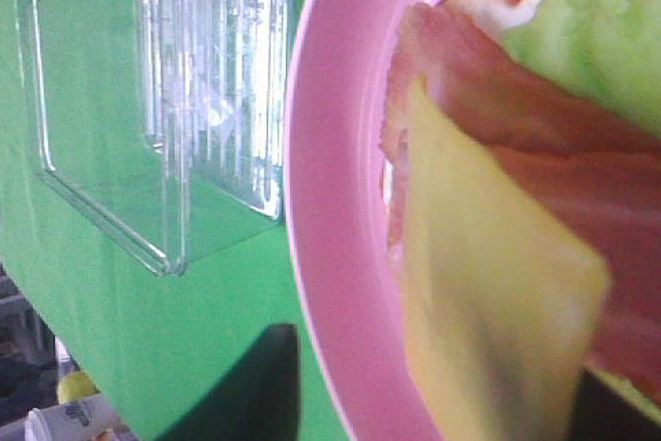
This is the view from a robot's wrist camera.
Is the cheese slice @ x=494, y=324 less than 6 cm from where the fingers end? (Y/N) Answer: Y
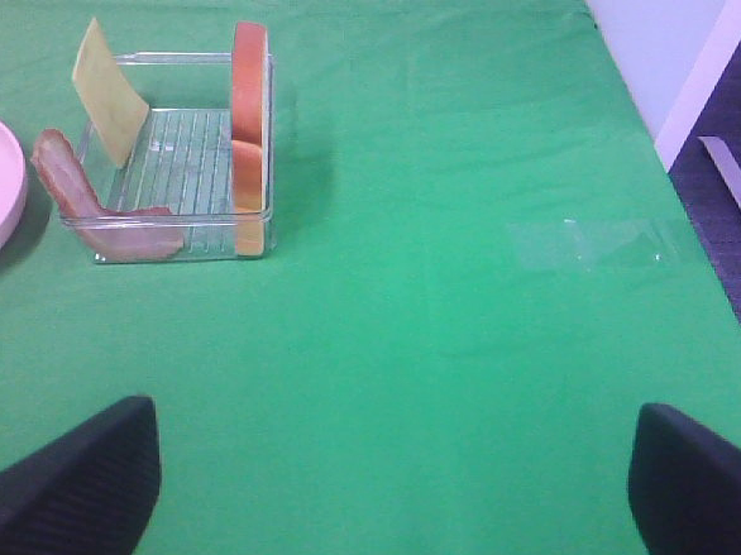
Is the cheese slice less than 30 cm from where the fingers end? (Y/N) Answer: N
